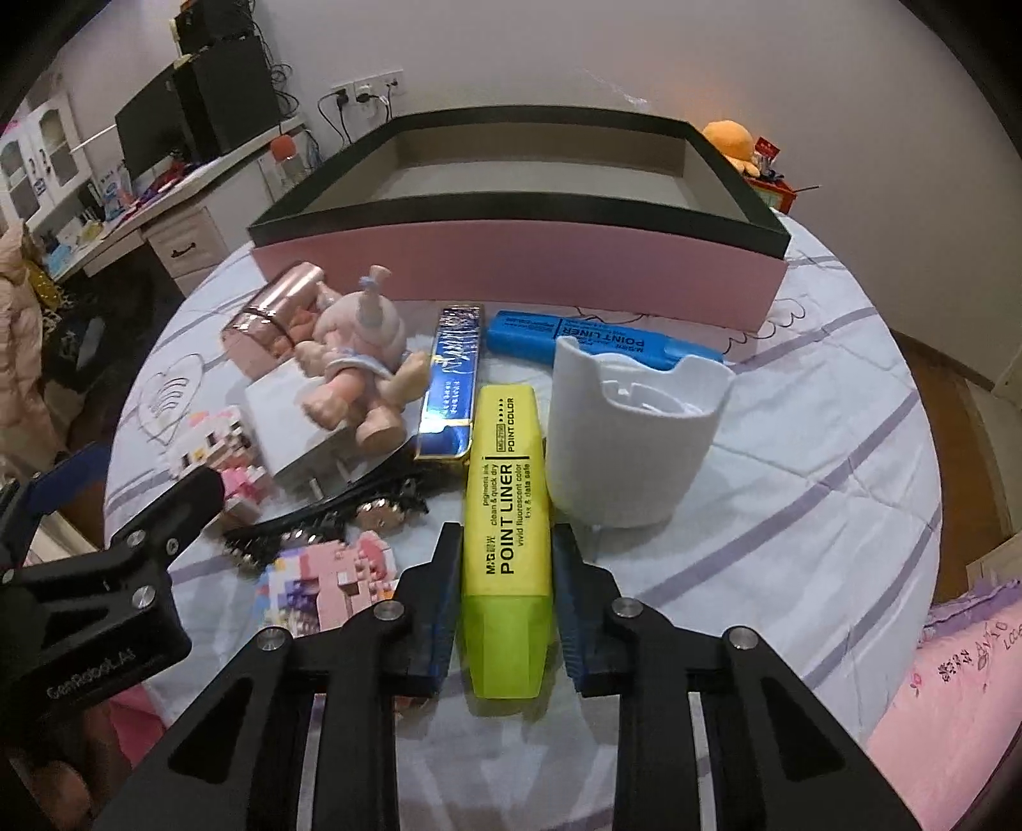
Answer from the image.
<question>Would the yellow highlighter near (505, 587) go between two walls 14 mm apart? (Y/N)</question>
<answer>N</answer>
<question>Tell me the distance from the camera to the yellow highlighter near (505, 587). Report lengths in mm. Leave out the unit.</question>
<answer>102</answer>
